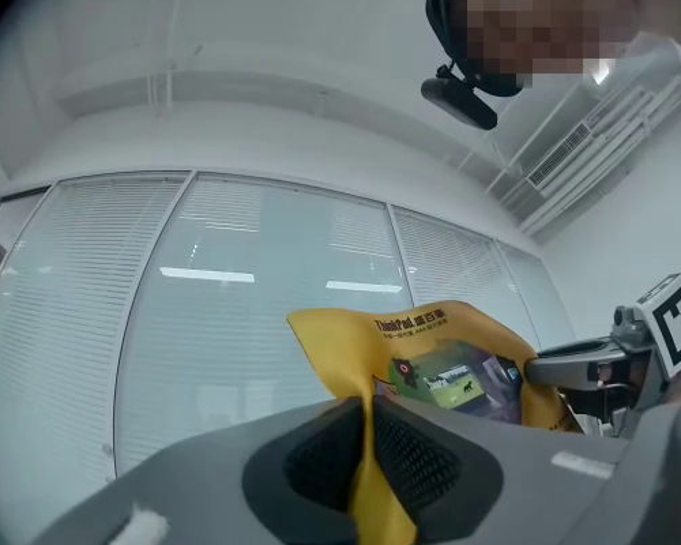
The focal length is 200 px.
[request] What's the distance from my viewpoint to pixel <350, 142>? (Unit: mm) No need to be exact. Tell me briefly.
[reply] Roughly 1416 mm.
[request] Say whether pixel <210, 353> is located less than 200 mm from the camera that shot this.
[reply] no
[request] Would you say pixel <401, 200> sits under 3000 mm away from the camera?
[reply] yes
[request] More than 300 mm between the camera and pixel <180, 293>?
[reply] yes
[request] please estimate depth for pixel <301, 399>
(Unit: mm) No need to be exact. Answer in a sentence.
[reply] I'd estimate 524 mm.
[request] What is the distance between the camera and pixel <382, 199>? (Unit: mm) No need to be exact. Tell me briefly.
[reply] About 1146 mm from the camera.
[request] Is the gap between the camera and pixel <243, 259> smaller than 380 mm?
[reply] no
